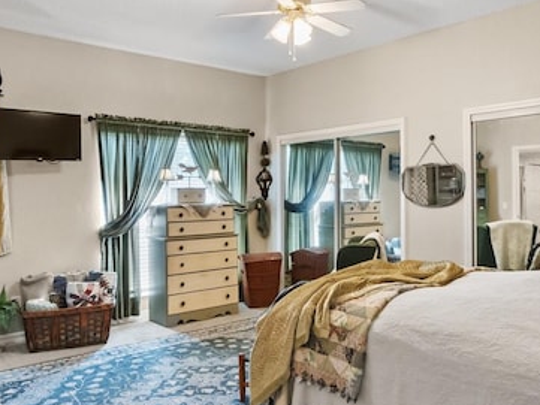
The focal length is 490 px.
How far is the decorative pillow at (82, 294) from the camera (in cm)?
428.1
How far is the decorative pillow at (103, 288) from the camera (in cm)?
452.0
